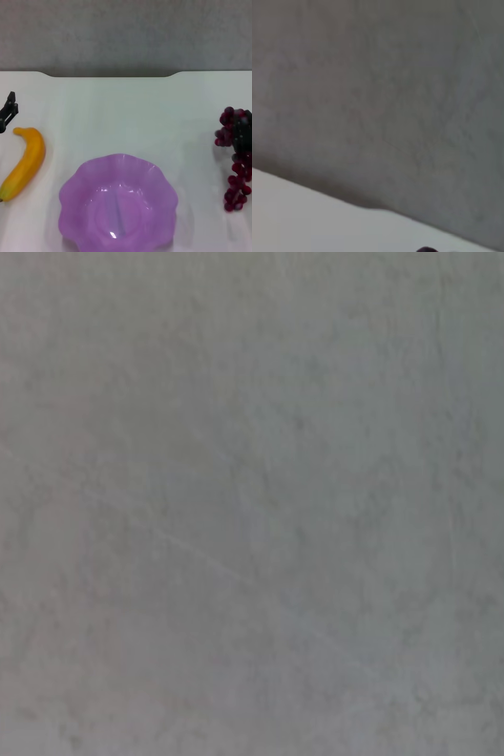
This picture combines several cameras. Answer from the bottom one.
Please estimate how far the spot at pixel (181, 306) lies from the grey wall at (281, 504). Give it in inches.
About 6.5 inches

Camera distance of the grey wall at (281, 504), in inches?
About 18.9 inches

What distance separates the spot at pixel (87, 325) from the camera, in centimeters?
About 47.6 centimeters

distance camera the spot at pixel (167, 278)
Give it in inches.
About 18.9 inches

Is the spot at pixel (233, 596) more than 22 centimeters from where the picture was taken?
Yes

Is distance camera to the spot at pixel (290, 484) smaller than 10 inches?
No

